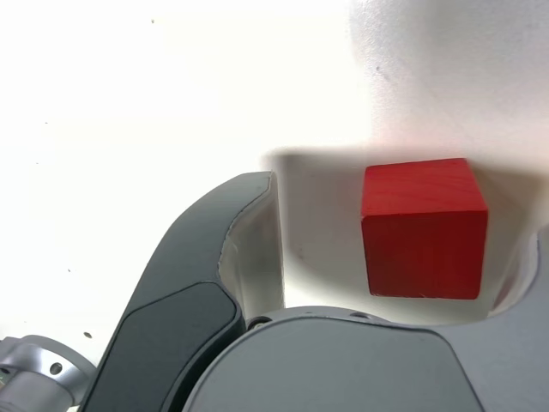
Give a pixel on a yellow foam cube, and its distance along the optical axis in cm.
not found
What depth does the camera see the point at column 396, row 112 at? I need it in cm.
13.4 centimetres
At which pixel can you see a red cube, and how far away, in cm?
column 422, row 228, 11.3 centimetres
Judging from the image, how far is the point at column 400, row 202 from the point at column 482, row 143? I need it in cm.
4.6 centimetres
